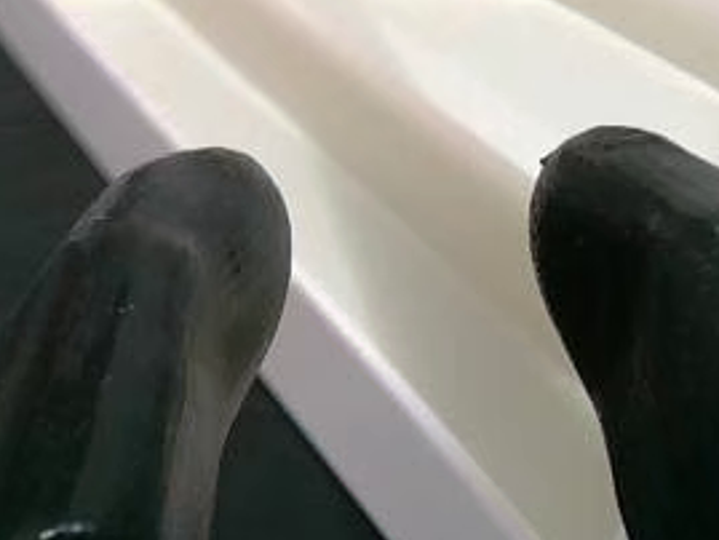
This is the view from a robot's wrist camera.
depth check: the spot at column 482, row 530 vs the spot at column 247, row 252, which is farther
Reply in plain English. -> Comparing how far the spot at column 482, row 530 and the spot at column 247, row 252 are from the camera, the farther is the spot at column 482, row 530.
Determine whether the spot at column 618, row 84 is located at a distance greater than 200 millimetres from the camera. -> yep
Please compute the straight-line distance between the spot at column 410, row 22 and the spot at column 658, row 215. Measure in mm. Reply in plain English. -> The spot at column 410, row 22 and the spot at column 658, row 215 sit about 223 millimetres from each other.
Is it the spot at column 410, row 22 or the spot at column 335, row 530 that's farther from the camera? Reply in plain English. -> For the spot at column 410, row 22 versus the spot at column 335, row 530, the deeper object is the spot at column 410, row 22.
